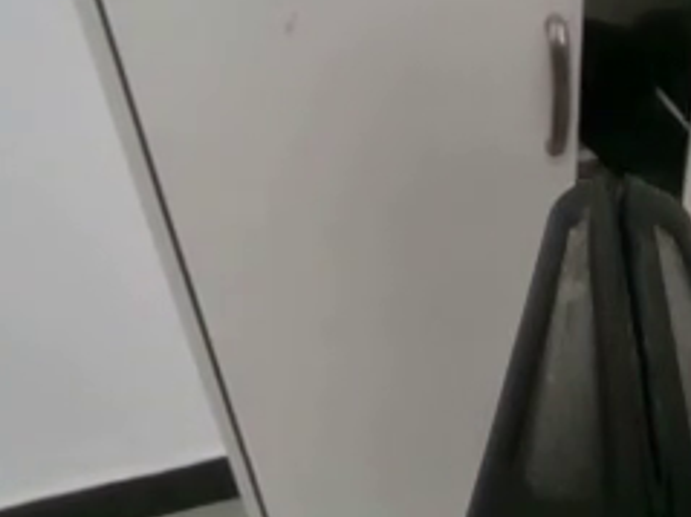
| point 186,154 to point 446,30 dist (inches) | 5.5 |
| depth reading for point 186,154 (inches) | 19.0 |
| point 365,449 camera distance (inches) | 26.0 |
| measured depth of point 67,249 (inches) | 33.4 |
| measured distance point 93,509 to point 50,232 (inches) | 13.9 |
| d_depth(point 50,232, point 423,183) (inches) | 12.3 |
| closest to lens, point 93,509 or point 446,30 | point 446,30 |
| point 423,183 → point 67,249 length (inches) | 16.7 |
